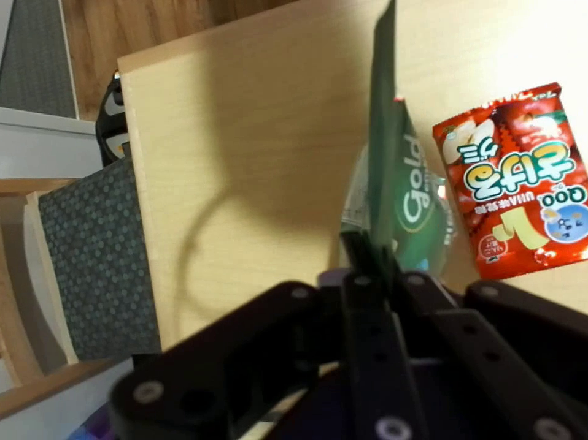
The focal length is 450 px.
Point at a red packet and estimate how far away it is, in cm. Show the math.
Position in the image: (537, 226)
Edges: (495, 100), (551, 267)
Span in the image = sqrt((551 - 495)^2 + (267 - 100)^2) = 176 px
Physical span ≈ 14.4 cm
Distance = focal length * physical span / span in the image = 450 * 14.4 / 176 = 36.8 cm
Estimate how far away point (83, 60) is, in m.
1.489
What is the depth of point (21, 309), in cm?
100.6
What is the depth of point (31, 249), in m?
1.050
